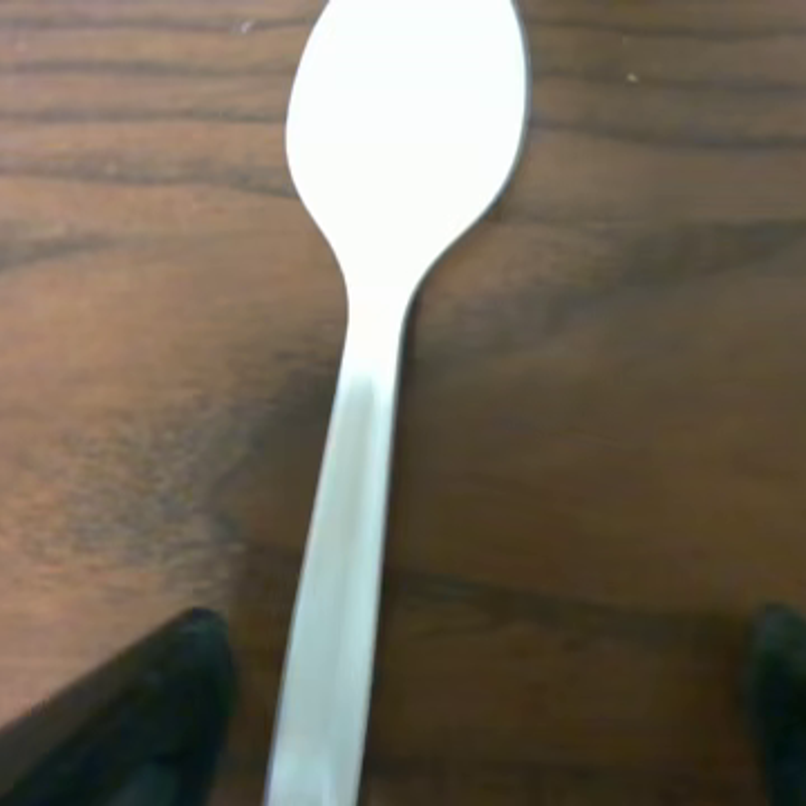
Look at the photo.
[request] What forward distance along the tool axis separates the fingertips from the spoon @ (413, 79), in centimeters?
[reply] 5.8 cm along the approach axis.
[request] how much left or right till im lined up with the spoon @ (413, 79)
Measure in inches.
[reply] Best guess: 0.4 in left.
